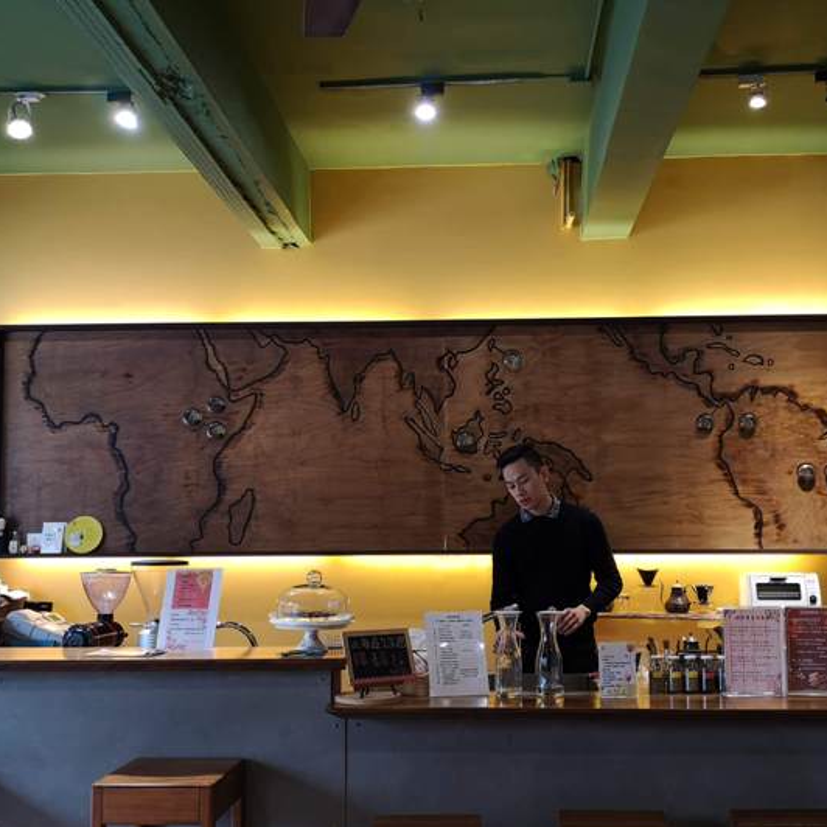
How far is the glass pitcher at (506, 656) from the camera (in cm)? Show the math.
Edges: (508, 608), (509, 695)
Real size: about 30.0 cm
Apparent size = sqrt((509 - 508)^2 + (695 - 608)^2) = 87 px
Focal length: about 970 px
Distance from the camera = focal length * real size / apparent size = 970 * 30.0 / 87 = 334.5 cm
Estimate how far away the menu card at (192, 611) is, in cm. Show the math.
Edges: (194, 568), (183, 653)
Real size: about 30.4 cm
Apparent size = sqrt((194 - 183)^2 + (653 - 568)^2) = 86 px
Distance from the camera = focal length * real size / apparent size = 970 * 30.4 / 86 = 342.9 cm
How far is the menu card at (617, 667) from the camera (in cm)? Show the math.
Edges: (617, 641), (617, 699)
Real size: about 19.9 cm
Apparent size = 699 - 641 = 58 px
Distance from the camera = focal length * real size / apparent size = 970 * 19.9 / 58 = 332.8 cm
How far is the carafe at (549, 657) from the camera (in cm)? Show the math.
Edges: (549, 609), (549, 695)
Real size: about 30.0 cm
Apparent size = 695 - 609 = 86 px
Distance from the camera = focal length * real size / apparent size = 970 * 30.0 / 86 = 338.4 cm
